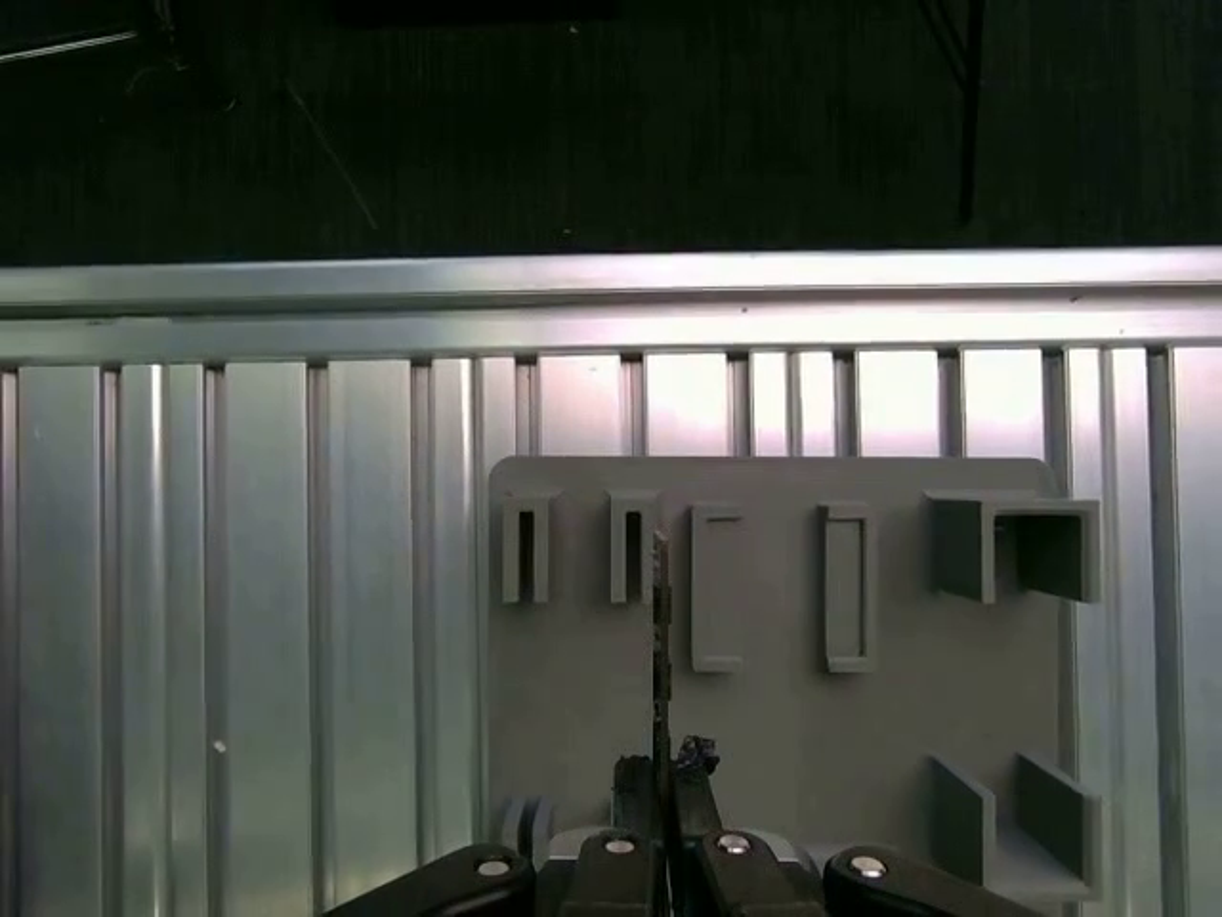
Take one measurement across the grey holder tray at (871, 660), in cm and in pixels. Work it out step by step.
Physical span ≈ 21.5 cm
Edge pixels: (489, 680), (1070, 680)
Apparent span = 1070 − 489 = 581 px
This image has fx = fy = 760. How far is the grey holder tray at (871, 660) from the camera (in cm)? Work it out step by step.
Depth = focal length × physical span / apparent span = 760 × 21.5 / 581 = 28.1 cm
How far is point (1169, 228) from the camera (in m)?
1.093
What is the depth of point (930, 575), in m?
0.275
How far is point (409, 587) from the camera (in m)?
0.281
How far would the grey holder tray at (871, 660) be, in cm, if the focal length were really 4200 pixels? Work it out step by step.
Depth = focal length × physical span / apparent span = 4200 × 21.5 / 581 = 155.4 cm
